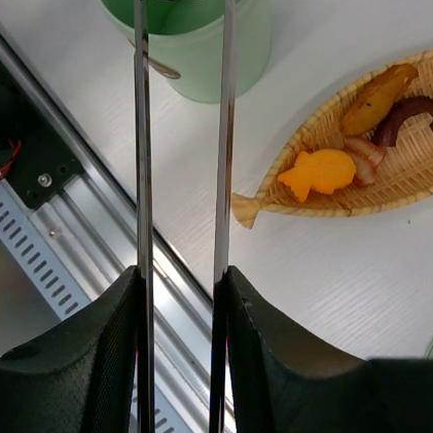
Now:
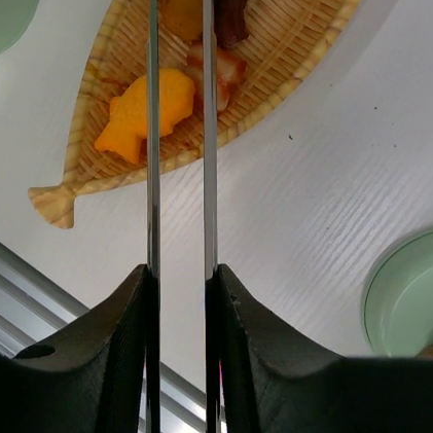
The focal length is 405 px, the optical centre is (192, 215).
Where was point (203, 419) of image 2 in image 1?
hidden
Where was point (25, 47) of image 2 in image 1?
[237, 105]
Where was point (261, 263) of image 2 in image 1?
[361, 303]
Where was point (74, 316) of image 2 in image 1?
[202, 304]
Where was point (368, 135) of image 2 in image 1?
out of view
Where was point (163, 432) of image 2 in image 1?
hidden
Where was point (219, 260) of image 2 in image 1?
[330, 292]
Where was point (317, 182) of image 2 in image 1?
[418, 257]
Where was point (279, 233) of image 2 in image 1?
[380, 285]
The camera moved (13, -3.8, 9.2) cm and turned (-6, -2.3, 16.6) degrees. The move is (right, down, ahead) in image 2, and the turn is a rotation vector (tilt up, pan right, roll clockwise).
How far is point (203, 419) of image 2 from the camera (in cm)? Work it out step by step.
Same point in image 1: hidden, so can't triangulate
Depth by eye ≈ 29.2 cm
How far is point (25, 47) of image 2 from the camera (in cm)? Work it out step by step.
Same point in image 1: (237, 105)
Lens distortion: small
Without the rotation = (237, 105) rotated by (6, 2.3, -16.6) degrees = (214, 47)
Disparity in x = 214 - 25 = 189 px
Pixels from centre = 214 - 192 = 22 px
Depth = (focal length · move right - pixels from centre · move ahead) / disparity = (405 · 13 - 22 · 9.2) / 189 = (5265 - 202.4) / 189 = 5062.6 / 189 = 26.8 cm
